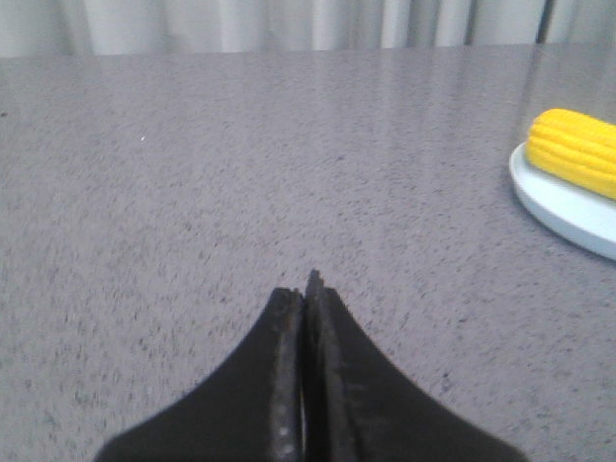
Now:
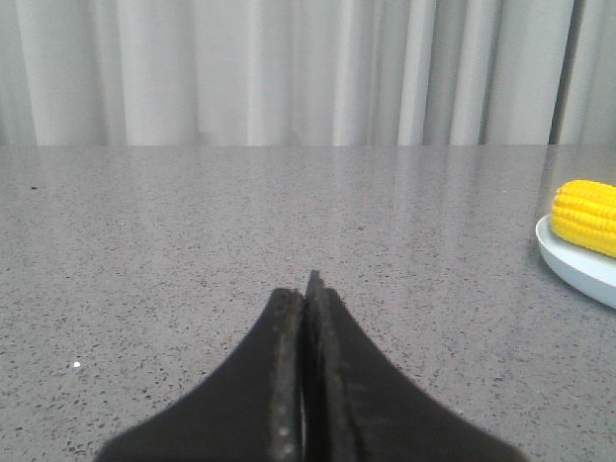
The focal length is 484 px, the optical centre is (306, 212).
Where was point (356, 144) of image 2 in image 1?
[338, 49]
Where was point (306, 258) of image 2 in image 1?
[287, 195]
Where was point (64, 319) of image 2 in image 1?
[56, 269]
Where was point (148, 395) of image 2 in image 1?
[144, 347]
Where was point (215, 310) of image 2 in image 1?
[201, 256]
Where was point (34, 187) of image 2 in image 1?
[3, 113]
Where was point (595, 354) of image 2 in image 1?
[552, 292]
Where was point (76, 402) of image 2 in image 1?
[78, 355]
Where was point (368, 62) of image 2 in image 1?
out of view
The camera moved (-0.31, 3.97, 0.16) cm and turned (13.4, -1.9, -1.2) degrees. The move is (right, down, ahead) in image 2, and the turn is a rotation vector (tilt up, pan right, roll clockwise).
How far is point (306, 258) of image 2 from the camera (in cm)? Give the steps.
Same point in image 1: (287, 195)
Lens distortion: small
Without the rotation = (287, 195) rotated by (-13.4, 1.9, 1.2) degrees = (302, 309)
Disparity in y = 309 - 258 = 51 px
Pixels from centre = 309 - 212 = 97 px
Depth = (focal length × move down - pixels from centre × move ahead) / disparity = (484 × 3.97 - 97 × 0.16) / 51 = (1921.48 - 15.52) / 51 = 1905.96 / 51 = 37.4 cm
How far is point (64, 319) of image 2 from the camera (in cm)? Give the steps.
Same point in image 1: (56, 269)
Lens distortion: small
Without the rotation = (56, 269) rotated by (-13.4, 1.9, 1.2) degrees = (60, 382)
Disparity in y = 382 - 319 = 63 px
Pixels from centre = 382 - 212 = 170 px
Depth = (focal length × move down - pixels from centre × move ahead) / disparity = (484 × 3.97 - 170 × 0.16) / 63 = (1921.48 - 27.2) / 63 = 1894.28 / 63 = 30.1 cm
